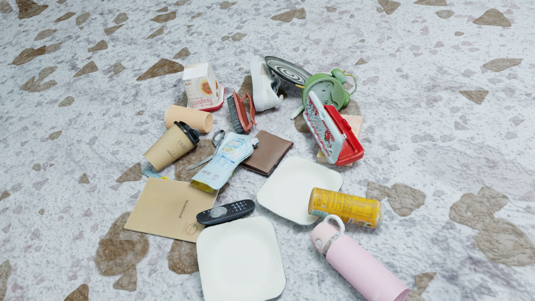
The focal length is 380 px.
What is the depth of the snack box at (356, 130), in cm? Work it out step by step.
Edge pixels: (356, 115), (343, 166)
True span across the line of sight: about 13.3 cm
Span in pixels = sqrt((356 - 343)^2 + (166 - 115)^2) = 53 px
Depth = focal length * true span / span in pixels = 380 * 13.3 / 53 = 95.4 cm
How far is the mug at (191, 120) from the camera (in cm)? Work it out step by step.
Edge pixels: (164, 116), (213, 122)
True span across the line of sight: about 14.2 cm
Span in pixels = sqrt((213 - 164)^2 + (122 - 116)^2) = 49 px
Depth = focal length * true span / span in pixels = 380 * 14.2 / 49 = 110.1 cm
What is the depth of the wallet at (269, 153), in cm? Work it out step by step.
Edge pixels: (276, 136), (256, 172)
True span across the line of sight: about 10.8 cm
Span in pixels = sqrt((276 - 256)^2 + (172 - 136)^2) = 41 px
Depth = focal length * true span / span in pixels = 380 * 10.8 / 41 = 100.1 cm
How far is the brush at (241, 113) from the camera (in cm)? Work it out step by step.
Edge pixels: (235, 91), (243, 133)
True span across the line of sight: about 12.2 cm
Span in pixels = sqrt((243 - 235)^2 + (133 - 91)^2) = 43 px
Depth = focal length * true span / span in pixels = 380 * 12.2 / 43 = 107.8 cm
